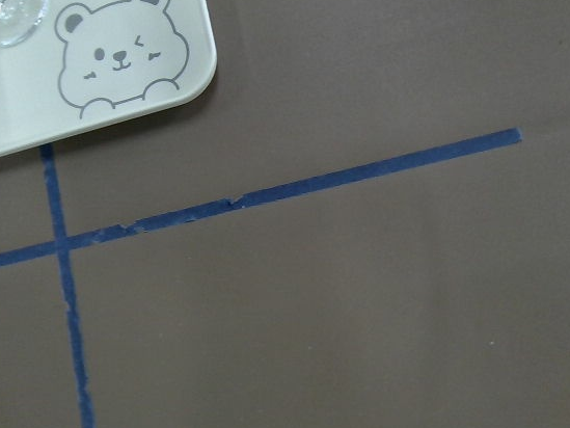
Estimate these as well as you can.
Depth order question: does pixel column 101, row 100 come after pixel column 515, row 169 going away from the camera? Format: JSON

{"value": true}

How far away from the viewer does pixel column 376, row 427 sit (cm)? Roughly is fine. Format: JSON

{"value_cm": 31}

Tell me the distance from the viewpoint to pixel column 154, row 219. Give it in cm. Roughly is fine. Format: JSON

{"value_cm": 34}

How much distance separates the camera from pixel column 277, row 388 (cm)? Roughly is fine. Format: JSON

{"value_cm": 32}

